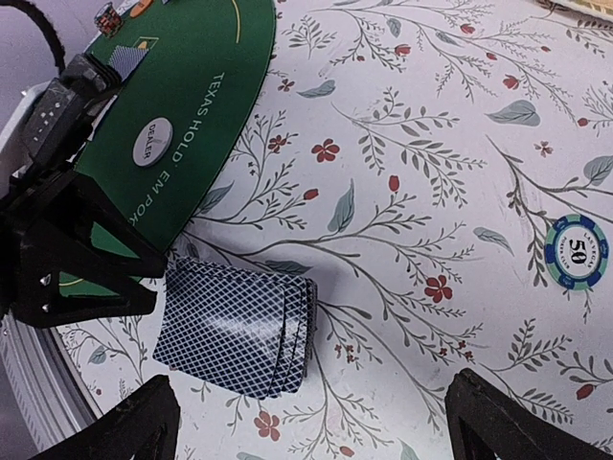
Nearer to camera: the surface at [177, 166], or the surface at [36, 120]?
The surface at [36, 120]

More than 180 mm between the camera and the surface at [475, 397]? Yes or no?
No

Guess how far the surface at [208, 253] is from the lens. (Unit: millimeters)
Roughly 209 mm

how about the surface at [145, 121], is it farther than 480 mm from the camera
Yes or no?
No

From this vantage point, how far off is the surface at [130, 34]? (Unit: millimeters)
Roughly 359 mm

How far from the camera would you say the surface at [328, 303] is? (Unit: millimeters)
Roughly 173 mm

